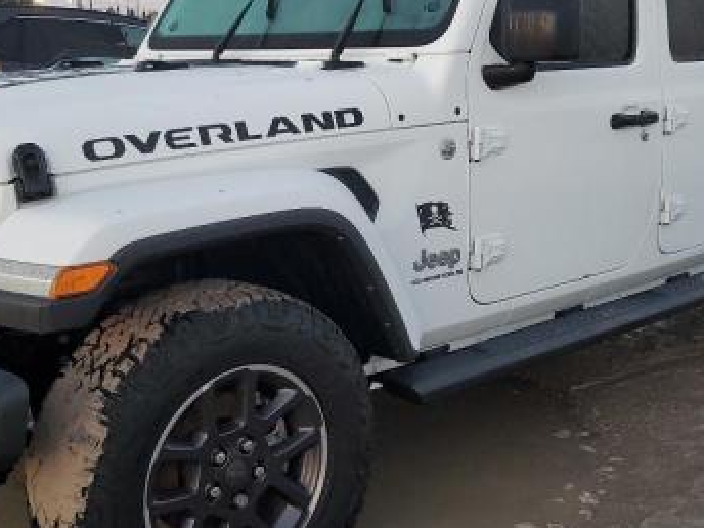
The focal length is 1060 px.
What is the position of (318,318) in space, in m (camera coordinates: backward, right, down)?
(-2.75, -0.09, 0.14)

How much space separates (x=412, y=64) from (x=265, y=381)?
1.14 meters

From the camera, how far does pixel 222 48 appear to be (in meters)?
3.82

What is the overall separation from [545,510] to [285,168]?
153cm

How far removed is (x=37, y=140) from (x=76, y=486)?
0.80 m

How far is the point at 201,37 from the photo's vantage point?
3.97 metres

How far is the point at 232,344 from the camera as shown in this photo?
2.54 m

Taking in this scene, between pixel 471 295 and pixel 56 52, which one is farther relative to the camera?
pixel 56 52

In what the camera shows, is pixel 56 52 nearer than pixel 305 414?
No

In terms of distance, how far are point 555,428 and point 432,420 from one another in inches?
19.3

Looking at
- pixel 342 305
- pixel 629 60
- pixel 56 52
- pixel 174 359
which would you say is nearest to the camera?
pixel 174 359

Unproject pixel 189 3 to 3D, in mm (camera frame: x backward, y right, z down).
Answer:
(-4218, -650, -1041)

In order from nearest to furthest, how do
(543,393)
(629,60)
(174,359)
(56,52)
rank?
(174,359) < (629,60) < (543,393) < (56,52)

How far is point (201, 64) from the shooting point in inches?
147

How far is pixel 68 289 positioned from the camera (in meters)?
2.28

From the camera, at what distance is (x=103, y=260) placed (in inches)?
91.4

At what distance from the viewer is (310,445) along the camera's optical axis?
9.11ft

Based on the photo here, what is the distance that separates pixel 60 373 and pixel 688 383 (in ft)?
10.5

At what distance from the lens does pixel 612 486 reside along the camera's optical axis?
3.74 metres

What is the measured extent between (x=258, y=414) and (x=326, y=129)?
2.64 feet

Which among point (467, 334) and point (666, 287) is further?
point (666, 287)

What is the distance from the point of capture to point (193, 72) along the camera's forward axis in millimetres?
3256

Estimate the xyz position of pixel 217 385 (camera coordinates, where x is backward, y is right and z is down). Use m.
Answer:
(-2.58, -0.33, 0.30)
